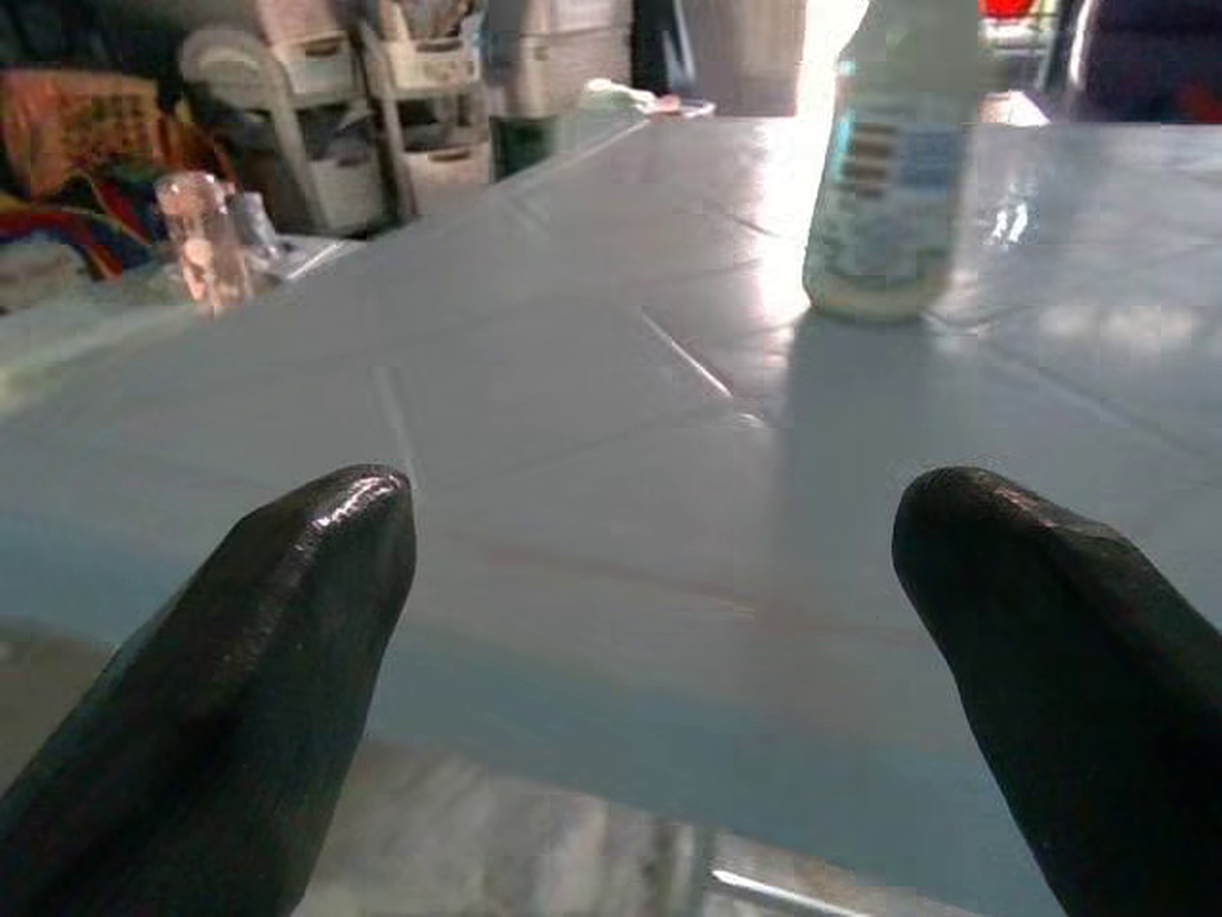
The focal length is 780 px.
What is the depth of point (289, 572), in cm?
7.0
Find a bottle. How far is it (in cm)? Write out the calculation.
Pixel: (909, 71)
Edge pixels: (830, 145), (965, 167)
Size in pixels = √((965 − 830)² + (167 − 145)²) = 137 px
Actual size ≈ 4.9 cm
Distance from the camera = focal length × actual size ÷ size in pixels = 780 × 4.9 ÷ 137 = 27.9 cm
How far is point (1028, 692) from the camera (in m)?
0.08
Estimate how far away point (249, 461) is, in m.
0.26
